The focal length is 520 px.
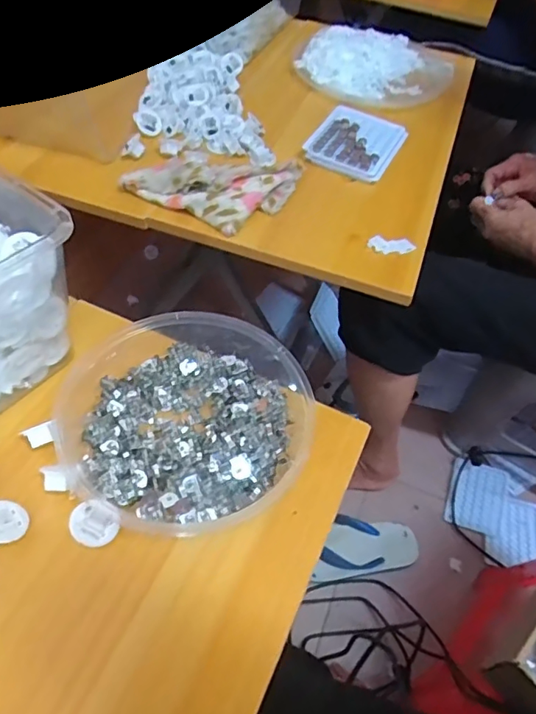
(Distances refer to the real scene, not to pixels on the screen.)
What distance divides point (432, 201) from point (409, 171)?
0.06m

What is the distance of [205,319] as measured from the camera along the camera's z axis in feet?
1.42

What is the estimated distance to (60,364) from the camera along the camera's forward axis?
0.45 m

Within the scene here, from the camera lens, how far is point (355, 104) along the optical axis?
0.74m

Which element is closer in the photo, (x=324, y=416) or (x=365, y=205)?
(x=324, y=416)

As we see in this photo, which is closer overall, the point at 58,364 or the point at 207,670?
the point at 207,670

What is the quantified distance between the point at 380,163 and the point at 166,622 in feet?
1.80

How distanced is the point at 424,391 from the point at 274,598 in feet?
2.36

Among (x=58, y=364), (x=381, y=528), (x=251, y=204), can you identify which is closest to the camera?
(x=58, y=364)

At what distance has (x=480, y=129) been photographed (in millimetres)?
1139

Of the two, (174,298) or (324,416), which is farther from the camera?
(174,298)

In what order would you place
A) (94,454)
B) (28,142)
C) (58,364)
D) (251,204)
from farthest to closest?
(28,142), (251,204), (58,364), (94,454)

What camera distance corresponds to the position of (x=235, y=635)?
13.39 inches

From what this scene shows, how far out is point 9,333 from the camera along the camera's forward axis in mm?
380

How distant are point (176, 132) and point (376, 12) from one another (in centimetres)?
75.6

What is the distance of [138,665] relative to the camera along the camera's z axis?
329mm

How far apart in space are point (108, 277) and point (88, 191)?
0.63m

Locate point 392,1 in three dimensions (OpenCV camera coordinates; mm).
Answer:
(262, -748, 1101)

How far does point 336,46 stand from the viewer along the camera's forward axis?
0.77m

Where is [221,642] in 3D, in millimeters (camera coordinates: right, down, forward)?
(-30, 184, 337)

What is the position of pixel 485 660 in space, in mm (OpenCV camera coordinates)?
(299, 418, 720)

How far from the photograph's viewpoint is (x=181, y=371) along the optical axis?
445 mm

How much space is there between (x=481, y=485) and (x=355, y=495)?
240mm
